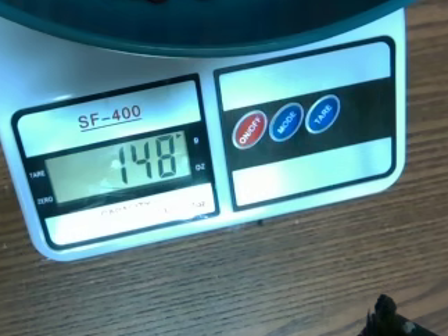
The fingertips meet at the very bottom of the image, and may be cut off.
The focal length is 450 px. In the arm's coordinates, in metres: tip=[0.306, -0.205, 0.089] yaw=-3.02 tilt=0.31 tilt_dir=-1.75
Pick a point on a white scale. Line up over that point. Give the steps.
White scale: at (165, 149)
Where the gripper would land: (135, 224)
Offset right in the image ≈ 0.011 m
Offset up in the image ≈ 0.030 m
Image right, in the arm's axes = (cos(yaw), sin(yaw)) = (cos(-3.02), sin(-3.02)) = (-0.993, -0.121)
Image up, in the arm's axes = (-sin(yaw), cos(yaw)) = (0.121, -0.993)
Move = offset right × image right + offset up × image up = 0.011 × (-0.993, -0.121) + 0.030 × (0.121, -0.993) = (-0.007, -0.031) m
Goal = tip + move = (0.306, -0.205) + (-0.007, -0.031) = (0.299, -0.236) m
Distance to move = √((-0.007)² + (-0.031)²) = 0.032 m
Lined up before the move (within 0.02 m)? 0.032 ≥ 0.02, so no
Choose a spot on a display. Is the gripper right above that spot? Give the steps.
Display: at (142, 163)
Where the gripper would land: (135, 224)
Offset right in the image ≈ 0.002 m
Offset up in the image ≈ 0.025 m
Image right, in the arm's axes = (cos(yaw), sin(yaw)) = (cos(-3.02), sin(-3.02)) = (-0.993, -0.121)
Image up, in the arm's axes = (-sin(yaw), cos(yaw)) = (0.121, -0.993)
Move = offset right × image right + offset up × image up = 0.002 × (-0.993, -0.121) + 0.025 × (0.121, -0.993) = (0.001, -0.025) m
Goal = tip + move = (0.306, -0.205) + (0.001, -0.025) = (0.307, -0.230) m
Distance to move = √(0.001² + (-0.025)²) = 0.025 m
Lined up (within 0.02 m)? 0.025 ≥ 0.02, so no
